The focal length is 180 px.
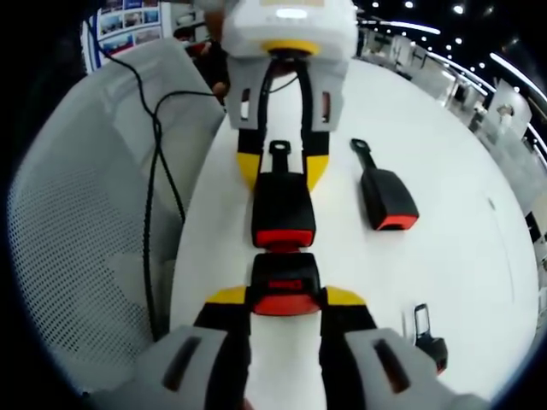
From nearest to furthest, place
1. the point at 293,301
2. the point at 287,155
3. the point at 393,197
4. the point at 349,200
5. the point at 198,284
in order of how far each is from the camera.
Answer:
the point at 293,301 < the point at 198,284 < the point at 393,197 < the point at 349,200 < the point at 287,155

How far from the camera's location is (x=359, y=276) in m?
0.14

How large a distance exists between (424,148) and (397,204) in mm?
254

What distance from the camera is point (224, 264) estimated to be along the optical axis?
14.1cm

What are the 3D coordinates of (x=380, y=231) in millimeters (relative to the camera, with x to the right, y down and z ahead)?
(103, 22, 162)

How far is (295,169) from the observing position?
20.4cm

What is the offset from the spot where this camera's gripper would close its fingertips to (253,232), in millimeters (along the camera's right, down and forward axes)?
(-23, -45, 9)

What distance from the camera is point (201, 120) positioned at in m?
0.24

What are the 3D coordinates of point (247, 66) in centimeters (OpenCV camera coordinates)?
(-2.3, -10.3, 9.8)

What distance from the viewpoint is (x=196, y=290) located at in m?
0.13

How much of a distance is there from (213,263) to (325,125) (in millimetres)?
146

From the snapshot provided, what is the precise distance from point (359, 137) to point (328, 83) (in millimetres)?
178

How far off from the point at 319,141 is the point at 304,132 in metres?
0.01

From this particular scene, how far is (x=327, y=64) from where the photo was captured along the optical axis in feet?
0.31

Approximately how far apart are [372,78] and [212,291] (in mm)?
969

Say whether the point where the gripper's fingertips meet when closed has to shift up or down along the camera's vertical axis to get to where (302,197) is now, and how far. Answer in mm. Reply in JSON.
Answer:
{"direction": "up", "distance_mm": 72}

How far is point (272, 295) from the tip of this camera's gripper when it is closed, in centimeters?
2.3

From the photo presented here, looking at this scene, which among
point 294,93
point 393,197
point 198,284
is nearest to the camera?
point 198,284

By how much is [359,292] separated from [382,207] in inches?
3.10

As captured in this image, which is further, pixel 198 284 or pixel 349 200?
pixel 349 200

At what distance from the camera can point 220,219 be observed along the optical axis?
0.542ft

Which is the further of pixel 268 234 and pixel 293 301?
pixel 268 234

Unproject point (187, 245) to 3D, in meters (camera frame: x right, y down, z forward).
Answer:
(-0.084, 0.033, 0.148)

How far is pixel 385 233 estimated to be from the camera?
0.527 feet

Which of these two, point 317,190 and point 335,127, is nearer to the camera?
point 335,127

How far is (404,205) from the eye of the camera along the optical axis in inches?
5.70

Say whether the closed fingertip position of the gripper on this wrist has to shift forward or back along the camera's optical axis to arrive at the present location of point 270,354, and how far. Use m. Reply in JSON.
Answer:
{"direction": "back", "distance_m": 0.024}
